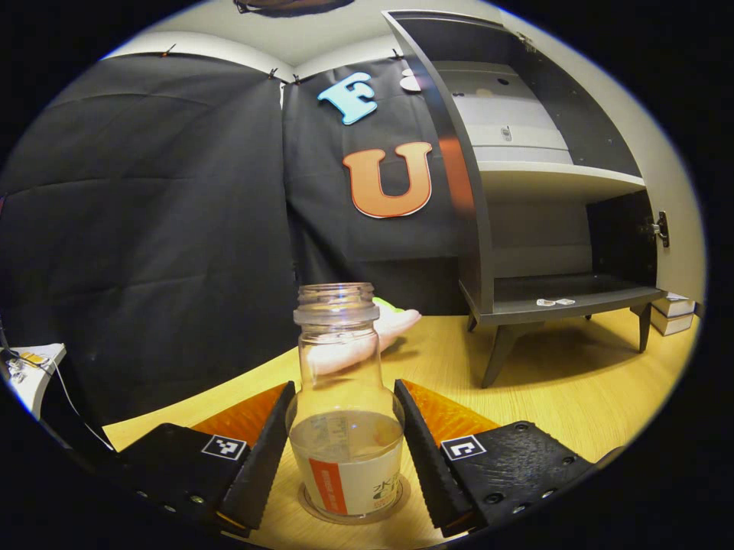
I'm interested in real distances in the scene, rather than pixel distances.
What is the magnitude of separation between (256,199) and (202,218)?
0.656 feet

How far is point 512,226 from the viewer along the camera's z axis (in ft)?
1.465

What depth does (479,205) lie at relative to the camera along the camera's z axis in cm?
23.5

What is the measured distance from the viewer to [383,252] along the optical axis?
0.722 m

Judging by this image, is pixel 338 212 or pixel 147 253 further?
pixel 338 212

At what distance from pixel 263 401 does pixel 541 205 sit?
590mm

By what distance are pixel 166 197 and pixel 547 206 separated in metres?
1.002

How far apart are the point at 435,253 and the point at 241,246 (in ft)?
1.950

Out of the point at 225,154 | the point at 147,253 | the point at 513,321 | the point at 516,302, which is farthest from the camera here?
the point at 225,154

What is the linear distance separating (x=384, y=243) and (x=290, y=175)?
0.466 metres

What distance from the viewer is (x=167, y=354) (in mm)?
511

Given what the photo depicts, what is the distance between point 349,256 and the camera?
760 mm

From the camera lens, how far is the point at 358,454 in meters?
0.078

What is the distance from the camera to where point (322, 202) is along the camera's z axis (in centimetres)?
77.9

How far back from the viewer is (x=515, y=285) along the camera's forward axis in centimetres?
39.1

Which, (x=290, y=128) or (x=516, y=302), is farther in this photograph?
(x=290, y=128)

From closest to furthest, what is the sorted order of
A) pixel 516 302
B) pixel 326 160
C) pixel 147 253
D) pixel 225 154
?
pixel 516 302 < pixel 147 253 < pixel 225 154 < pixel 326 160

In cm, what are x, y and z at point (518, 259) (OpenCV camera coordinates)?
(33.0, -3.9, 45.6)

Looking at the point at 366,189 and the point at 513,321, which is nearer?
the point at 513,321

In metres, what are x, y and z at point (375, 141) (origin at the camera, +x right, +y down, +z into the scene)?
(0.034, -0.521, 0.725)

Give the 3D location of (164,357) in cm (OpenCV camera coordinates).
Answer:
(-60.3, 28.4, 50.4)

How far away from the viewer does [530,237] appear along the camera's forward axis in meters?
0.439

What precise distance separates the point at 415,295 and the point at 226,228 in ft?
2.056
